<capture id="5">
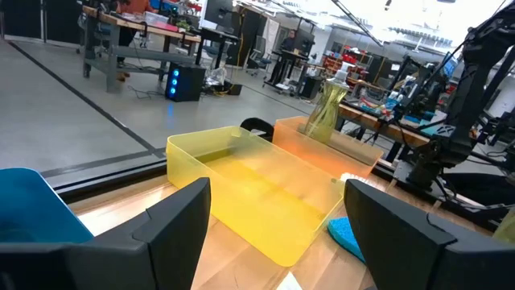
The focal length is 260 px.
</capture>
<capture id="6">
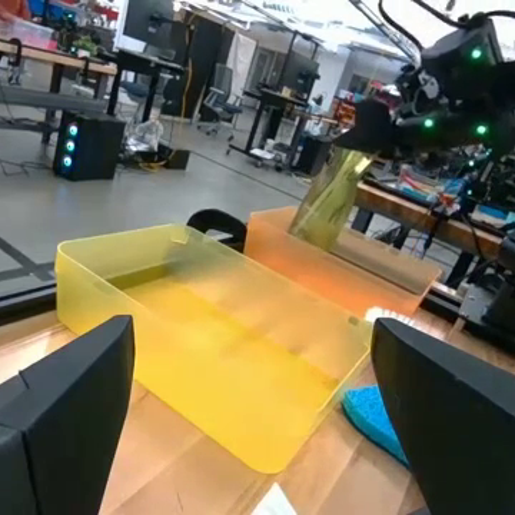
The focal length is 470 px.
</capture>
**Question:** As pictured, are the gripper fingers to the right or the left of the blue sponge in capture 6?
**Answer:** left

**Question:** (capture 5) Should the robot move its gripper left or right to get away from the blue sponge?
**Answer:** left

